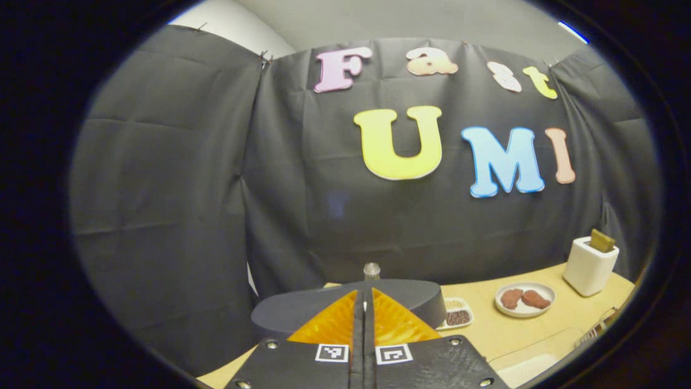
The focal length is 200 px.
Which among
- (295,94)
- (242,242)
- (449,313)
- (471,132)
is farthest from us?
(295,94)

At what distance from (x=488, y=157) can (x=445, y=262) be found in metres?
0.501

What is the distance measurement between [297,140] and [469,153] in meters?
0.704

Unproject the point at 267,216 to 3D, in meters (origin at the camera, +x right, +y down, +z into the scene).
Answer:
(-0.333, 0.105, 0.790)

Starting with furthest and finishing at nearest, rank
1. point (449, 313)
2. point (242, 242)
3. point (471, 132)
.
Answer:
point (242, 242)
point (471, 132)
point (449, 313)

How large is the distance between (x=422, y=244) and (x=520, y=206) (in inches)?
18.08

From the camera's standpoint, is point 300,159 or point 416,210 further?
point 300,159

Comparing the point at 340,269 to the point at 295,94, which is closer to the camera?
the point at 340,269

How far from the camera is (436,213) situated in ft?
2.190

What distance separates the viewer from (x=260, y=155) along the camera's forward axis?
0.807 m

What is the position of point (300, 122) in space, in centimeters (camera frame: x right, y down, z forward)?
(-20.5, -35.5, 80.7)

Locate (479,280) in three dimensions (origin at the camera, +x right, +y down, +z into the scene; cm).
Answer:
(53.9, 40.2, 60.2)

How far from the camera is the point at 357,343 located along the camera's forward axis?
7.4 centimetres

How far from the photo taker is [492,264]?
1.936 feet

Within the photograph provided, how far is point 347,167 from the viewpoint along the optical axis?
742 millimetres

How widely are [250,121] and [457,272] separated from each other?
1214 mm

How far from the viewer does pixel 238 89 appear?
0.780 metres

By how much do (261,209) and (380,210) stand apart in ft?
1.623

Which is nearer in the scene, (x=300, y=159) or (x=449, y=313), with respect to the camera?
(x=449, y=313)

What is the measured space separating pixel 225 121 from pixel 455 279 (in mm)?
1250

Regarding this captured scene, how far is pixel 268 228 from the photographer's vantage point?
0.787 m

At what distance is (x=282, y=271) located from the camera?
2.574ft

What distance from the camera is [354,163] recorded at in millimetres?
737
